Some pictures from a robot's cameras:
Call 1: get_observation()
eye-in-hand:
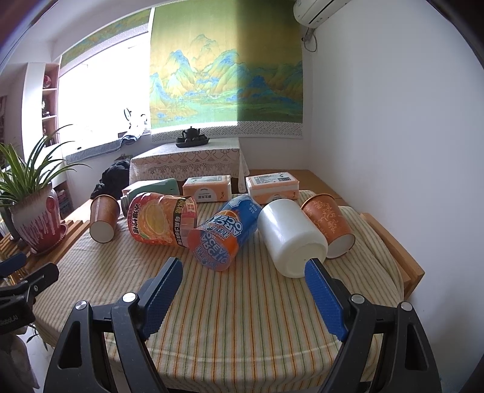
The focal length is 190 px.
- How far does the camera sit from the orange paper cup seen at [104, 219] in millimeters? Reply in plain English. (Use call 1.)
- Depth: 274 millimetres.
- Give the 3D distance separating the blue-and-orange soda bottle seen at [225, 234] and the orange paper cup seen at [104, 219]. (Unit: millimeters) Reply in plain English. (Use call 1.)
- About 238 millimetres apart.
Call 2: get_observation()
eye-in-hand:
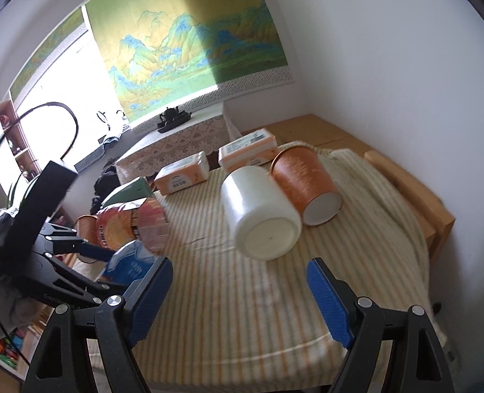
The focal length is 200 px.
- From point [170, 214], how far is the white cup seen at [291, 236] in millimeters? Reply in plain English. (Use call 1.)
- 166 millimetres
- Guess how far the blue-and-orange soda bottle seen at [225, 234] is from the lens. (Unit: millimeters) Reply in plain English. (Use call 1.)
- 228 millimetres.
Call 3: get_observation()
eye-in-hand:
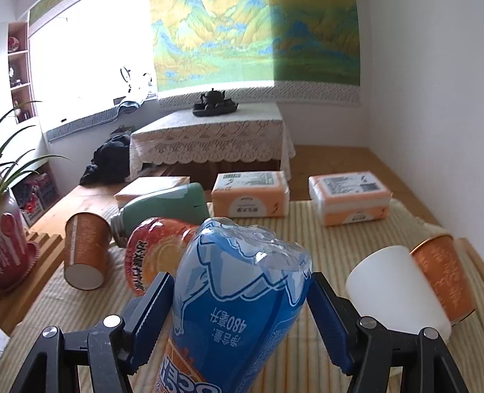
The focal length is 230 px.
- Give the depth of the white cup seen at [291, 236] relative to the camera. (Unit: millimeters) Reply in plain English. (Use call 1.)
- 206 millimetres.
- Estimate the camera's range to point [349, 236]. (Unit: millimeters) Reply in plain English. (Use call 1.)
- 232 millimetres.
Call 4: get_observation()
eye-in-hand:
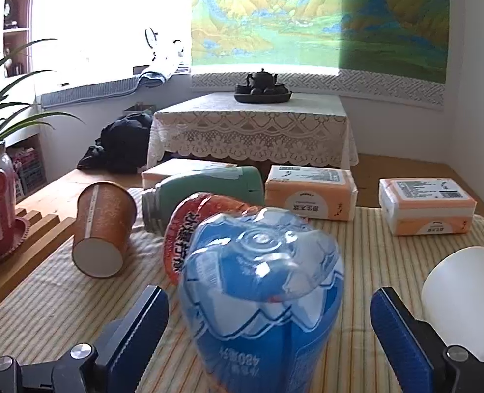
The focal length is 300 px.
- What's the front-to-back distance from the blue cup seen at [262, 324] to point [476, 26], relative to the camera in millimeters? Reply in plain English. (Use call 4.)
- 947 millimetres.
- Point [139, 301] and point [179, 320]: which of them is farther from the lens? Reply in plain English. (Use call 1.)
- It would be point [179, 320].
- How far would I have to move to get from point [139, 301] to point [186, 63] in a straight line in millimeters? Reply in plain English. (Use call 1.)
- I'd say 1954 millimetres.
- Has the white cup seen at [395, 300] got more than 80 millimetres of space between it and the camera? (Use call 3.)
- yes
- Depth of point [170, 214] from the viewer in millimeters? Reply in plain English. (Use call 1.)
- Close to 250 millimetres.
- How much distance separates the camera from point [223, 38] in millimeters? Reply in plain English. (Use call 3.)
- Roughly 1359 millimetres from the viewpoint.
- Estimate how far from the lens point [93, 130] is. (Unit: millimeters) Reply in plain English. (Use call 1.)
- I'd estimate 1778 millimetres.
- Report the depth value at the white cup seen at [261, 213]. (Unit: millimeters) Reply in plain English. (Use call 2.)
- Close to 186 millimetres.
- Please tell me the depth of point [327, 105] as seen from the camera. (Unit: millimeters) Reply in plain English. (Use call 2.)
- It's about 1314 millimetres away.
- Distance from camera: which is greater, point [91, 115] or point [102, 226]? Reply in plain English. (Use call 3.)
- Point [91, 115] sits farther back.
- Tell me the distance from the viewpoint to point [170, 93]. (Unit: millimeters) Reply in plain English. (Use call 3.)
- Close to 1585 millimetres.
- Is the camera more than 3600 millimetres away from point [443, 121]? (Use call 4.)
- no
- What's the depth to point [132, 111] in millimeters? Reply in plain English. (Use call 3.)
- Approximately 1625 millimetres.
